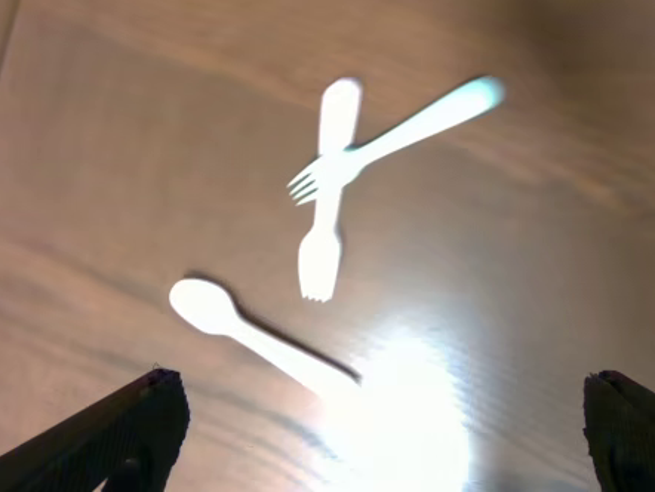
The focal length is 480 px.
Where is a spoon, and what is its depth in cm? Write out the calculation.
Position in the image: (200, 300)
Endpoints: (175, 285), (345, 400)
Span in the image = sqrt((345 - 175)**2 + (400 - 285)**2) = 205 px
True span ~ 15.9 cm
Depth = focal length * true span / span in the image = 480 * 15.9 / 205 = 37.2 cm
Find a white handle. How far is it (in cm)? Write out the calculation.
Position in the image: (477, 97)
Endpoints: (360, 155), (502, 84)
Span in the image = sqrt((502 - 360)**2 + (155 - 84)**2) = 159 px
True span ~ 10.8 cm
Depth = focal length * true span / span in the image = 480 * 10.8 / 159 = 32.6 cm
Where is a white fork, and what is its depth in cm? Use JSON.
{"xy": [319, 254], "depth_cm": 34.8}
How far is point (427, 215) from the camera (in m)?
0.339
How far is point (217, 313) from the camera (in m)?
0.371
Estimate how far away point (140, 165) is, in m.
0.380
